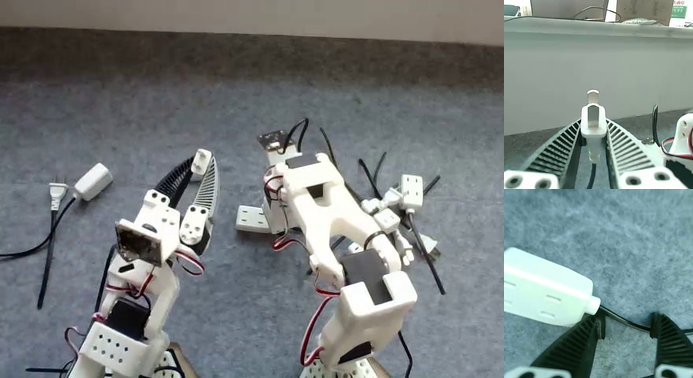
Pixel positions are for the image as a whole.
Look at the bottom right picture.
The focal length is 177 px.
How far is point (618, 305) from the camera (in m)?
0.12
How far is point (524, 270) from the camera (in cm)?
8.5
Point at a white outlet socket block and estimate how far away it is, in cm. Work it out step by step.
Location: (538, 293)
Endpoints: (534, 319), (551, 261)
Apparent size = √((551 - 534)² + (319 - 261)²) = 60 px
True size ≈ 3.3 cm
Distance = focal length × true size / apparent size = 177 × 3.3 / 60 = 9.7 cm
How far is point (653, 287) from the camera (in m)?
0.11
